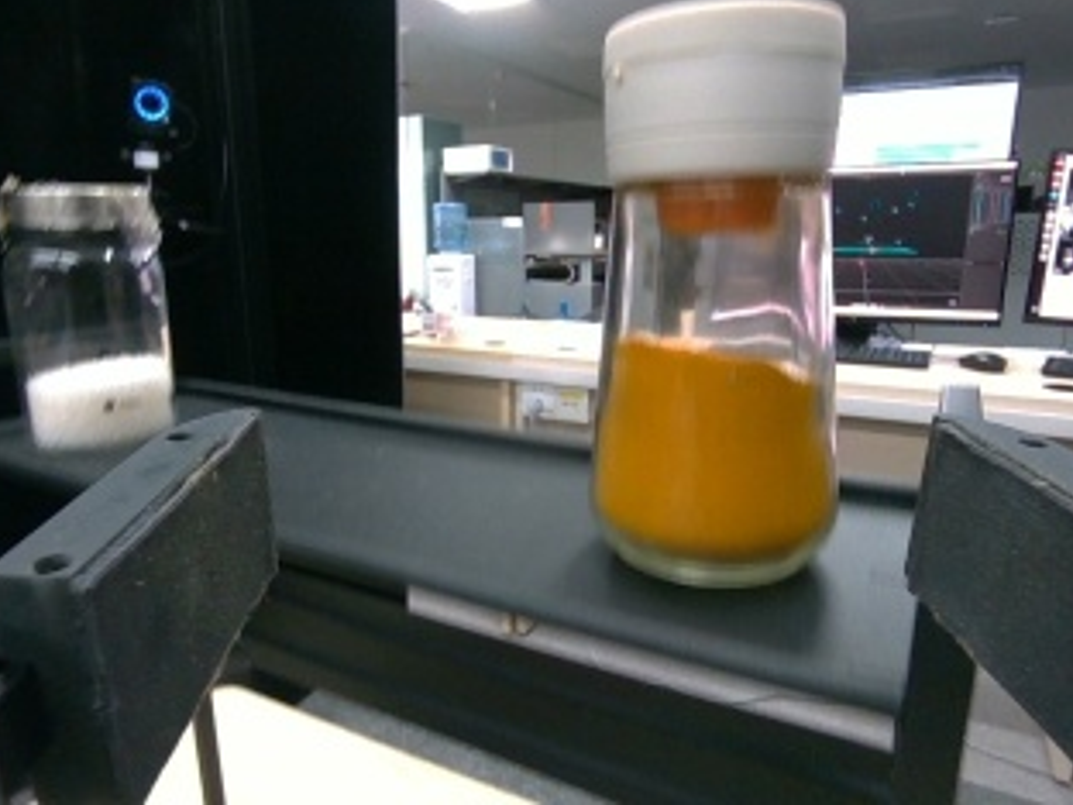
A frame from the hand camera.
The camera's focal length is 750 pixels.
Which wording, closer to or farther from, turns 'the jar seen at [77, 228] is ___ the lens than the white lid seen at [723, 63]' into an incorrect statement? closer to
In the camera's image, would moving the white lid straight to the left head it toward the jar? yes
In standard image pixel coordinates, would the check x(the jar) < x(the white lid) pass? yes
